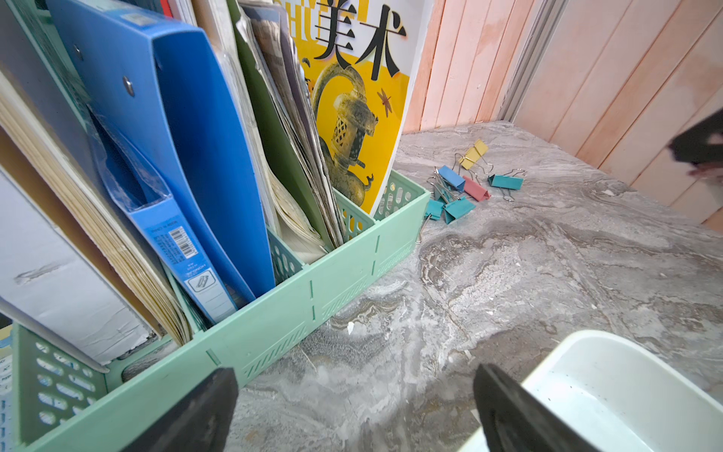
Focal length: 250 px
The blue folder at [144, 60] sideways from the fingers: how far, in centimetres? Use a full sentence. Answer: Lining my fingers up with the blue folder at [144, 60] takes a sideways move of 8 centimetres left.
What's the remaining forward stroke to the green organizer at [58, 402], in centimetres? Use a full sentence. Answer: For the fingertips to be even with the green organizer at [58, 402], the arm must advance 3 centimetres.
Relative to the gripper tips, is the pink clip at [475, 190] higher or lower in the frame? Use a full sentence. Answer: In the frame, the pink clip at [475, 190] appears higher than the gripper tips.
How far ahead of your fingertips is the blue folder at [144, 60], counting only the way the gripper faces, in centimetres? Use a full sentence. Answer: The along-axis distance from the fingertips to the blue folder at [144, 60] works out to 4 centimetres.
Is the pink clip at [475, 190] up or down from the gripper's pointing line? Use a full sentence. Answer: For pointing at the pink clip at [475, 190], the required vertical shift in the gripper frame is down.
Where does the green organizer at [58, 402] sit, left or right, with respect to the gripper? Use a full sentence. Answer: Measured against the claw, the green organizer at [58, 402] lies left.
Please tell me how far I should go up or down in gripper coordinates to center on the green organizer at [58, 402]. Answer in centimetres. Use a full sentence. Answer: The gripper's vertical error to the green organizer at [58, 402], expressed in its own frame, is 7 centimetres down.
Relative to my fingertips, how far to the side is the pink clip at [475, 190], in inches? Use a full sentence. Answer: Compared with the fingertips, the pink clip at [475, 190] sits off to the side by 8 inches right.
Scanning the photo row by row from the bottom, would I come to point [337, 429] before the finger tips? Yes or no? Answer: Yes.
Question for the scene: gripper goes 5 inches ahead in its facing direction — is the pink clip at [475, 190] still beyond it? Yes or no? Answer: Yes
